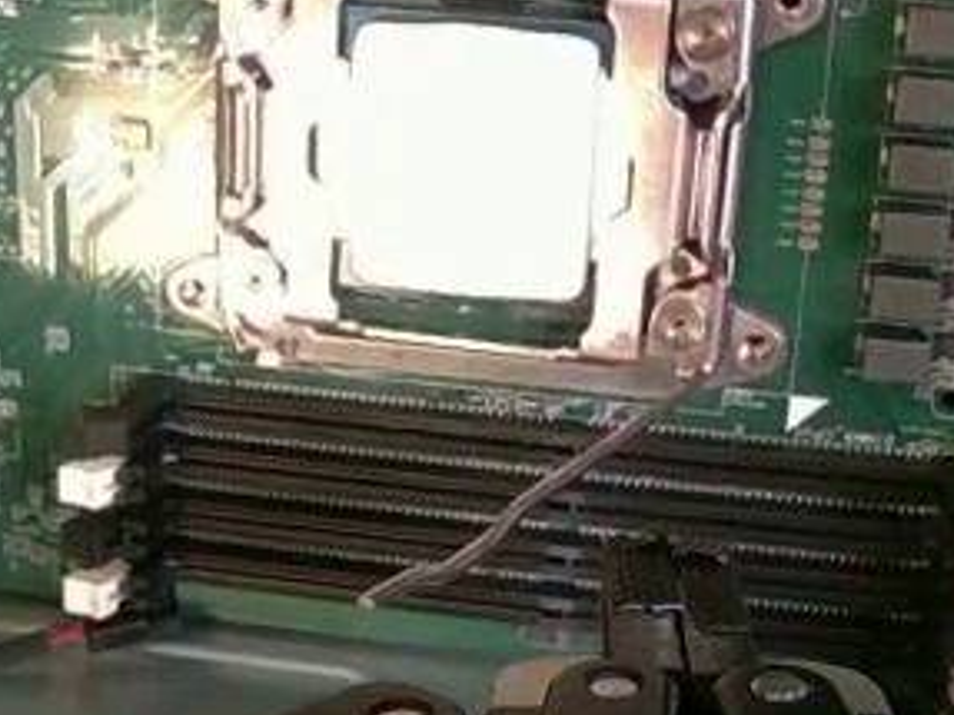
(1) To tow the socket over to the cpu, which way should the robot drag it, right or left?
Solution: left
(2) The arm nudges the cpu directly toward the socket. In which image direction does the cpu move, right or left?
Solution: right
